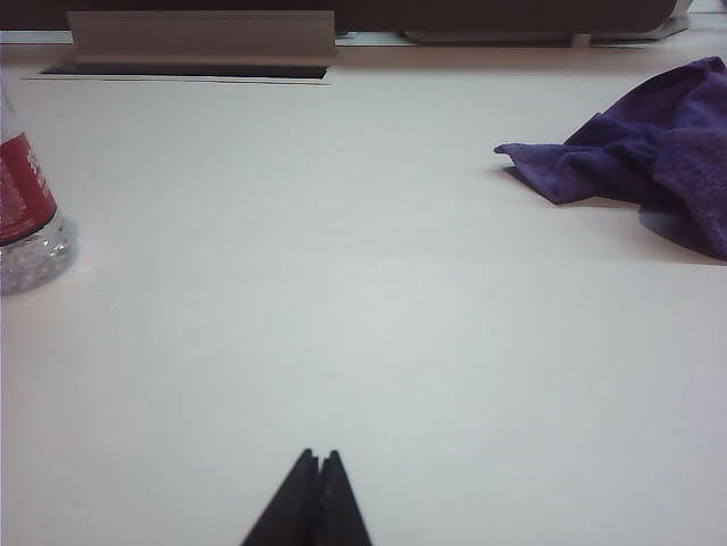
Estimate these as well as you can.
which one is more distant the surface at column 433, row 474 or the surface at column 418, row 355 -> The surface at column 418, row 355.
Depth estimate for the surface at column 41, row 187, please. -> 311 mm.
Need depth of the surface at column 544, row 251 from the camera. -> 337 mm.
